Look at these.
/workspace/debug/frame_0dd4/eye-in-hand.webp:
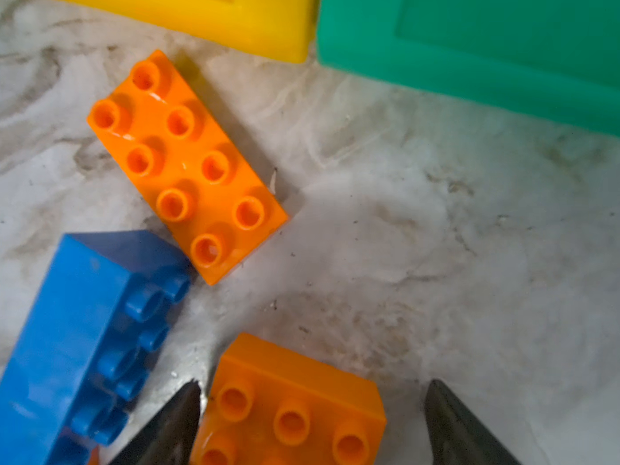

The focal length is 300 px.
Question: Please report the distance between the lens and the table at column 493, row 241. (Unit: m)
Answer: 0.094

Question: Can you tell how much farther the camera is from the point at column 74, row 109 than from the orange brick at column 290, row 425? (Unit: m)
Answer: 0.025

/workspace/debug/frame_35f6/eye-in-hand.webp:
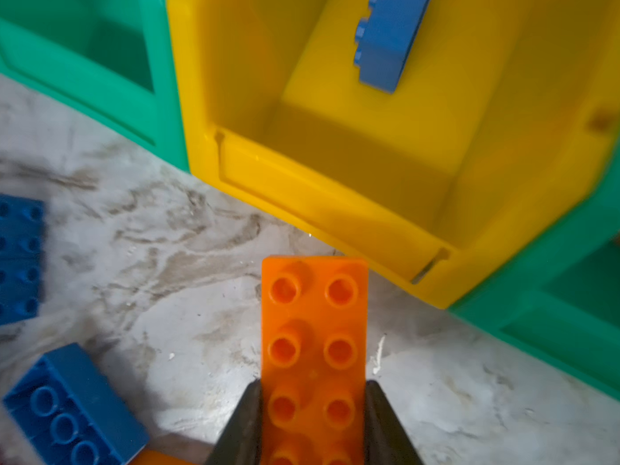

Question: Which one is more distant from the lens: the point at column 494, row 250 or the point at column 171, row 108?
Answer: point at column 171, row 108

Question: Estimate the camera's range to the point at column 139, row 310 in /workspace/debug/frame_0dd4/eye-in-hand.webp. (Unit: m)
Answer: 0.077

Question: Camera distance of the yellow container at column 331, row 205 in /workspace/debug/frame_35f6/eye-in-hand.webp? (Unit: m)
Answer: 0.112

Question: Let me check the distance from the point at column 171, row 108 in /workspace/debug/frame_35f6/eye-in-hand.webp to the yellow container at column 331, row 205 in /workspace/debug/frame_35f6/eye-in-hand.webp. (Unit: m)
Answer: 0.069

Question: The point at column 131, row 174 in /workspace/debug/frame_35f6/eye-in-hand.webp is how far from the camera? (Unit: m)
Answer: 0.171

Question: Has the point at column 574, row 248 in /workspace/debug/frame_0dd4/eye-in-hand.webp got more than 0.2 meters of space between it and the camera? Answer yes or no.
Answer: No.

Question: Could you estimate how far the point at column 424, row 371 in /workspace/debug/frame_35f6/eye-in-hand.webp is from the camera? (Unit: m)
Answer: 0.148

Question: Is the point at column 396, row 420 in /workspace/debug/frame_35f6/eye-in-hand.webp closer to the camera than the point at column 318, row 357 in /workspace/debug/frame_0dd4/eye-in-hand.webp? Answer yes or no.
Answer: Yes.

